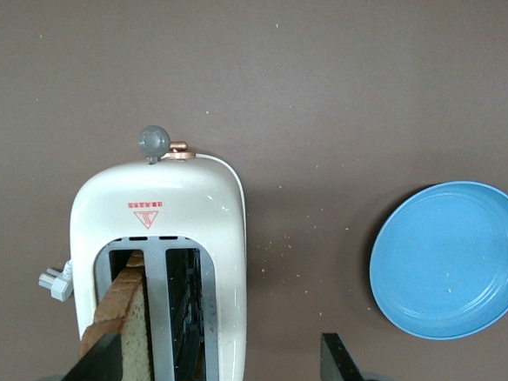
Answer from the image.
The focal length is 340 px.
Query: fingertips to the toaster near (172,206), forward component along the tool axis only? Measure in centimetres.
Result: Around 7.7 centimetres
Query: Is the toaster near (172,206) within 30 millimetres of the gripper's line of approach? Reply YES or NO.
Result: NO
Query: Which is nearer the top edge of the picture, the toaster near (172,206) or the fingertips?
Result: The toaster near (172,206)
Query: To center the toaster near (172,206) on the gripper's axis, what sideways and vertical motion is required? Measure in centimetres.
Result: 4.0 centimetres left, 6.0 centimetres up
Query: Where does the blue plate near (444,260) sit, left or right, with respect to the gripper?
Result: Right
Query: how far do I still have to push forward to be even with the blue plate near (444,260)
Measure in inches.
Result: Around 10.0 inches
